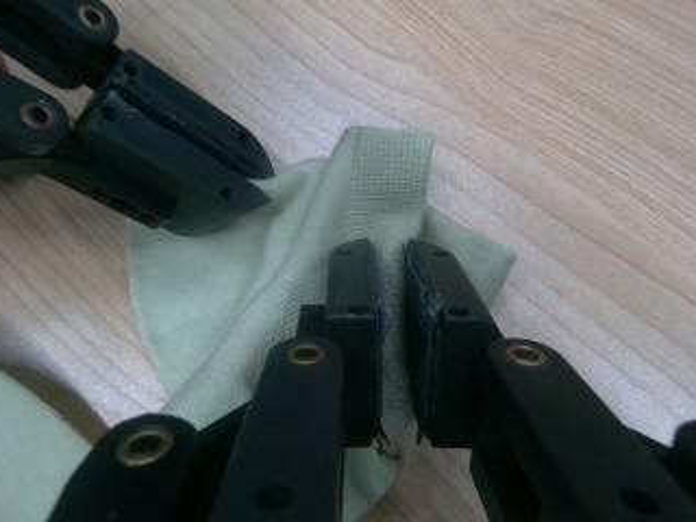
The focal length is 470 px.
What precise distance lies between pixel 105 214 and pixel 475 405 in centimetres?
10.5

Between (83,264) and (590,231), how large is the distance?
5.15 inches

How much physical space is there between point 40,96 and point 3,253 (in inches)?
2.45

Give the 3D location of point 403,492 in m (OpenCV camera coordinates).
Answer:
(0.011, 0.048, 0.097)

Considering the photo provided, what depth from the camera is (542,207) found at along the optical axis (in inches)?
4.93

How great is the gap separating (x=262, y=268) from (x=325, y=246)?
2.2cm

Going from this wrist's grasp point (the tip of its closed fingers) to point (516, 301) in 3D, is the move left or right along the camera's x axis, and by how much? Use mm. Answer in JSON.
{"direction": "right", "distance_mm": 34}

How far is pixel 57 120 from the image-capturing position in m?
0.080

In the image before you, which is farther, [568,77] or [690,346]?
[568,77]

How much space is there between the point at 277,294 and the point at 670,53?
0.143 m

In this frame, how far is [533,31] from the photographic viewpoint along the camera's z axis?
5.83 inches

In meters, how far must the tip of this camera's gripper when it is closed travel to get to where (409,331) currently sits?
0.029

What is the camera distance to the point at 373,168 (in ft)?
0.311

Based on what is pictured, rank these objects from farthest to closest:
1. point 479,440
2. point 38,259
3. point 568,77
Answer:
point 568,77 → point 38,259 → point 479,440

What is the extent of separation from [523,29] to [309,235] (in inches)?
4.19

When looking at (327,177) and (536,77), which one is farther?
(536,77)

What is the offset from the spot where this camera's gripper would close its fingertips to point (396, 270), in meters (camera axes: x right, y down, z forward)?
(0.003, -0.005, -0.019)

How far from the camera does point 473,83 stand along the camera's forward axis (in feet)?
0.461

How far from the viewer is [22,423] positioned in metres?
0.101

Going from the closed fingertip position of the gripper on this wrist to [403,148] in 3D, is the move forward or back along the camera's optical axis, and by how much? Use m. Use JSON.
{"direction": "back", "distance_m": 0.018}

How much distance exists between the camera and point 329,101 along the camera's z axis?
138mm

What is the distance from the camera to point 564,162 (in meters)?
0.130

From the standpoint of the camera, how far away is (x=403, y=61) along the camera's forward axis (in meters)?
0.144

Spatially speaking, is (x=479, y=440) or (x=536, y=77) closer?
(x=479, y=440)

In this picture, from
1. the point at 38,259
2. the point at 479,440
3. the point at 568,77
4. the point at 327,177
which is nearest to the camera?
the point at 479,440

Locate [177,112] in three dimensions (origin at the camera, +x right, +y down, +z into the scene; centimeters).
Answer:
(-3.6, -3.2, 10.0)

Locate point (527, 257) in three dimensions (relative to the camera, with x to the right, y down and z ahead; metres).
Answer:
(0.045, -0.001, 0.120)
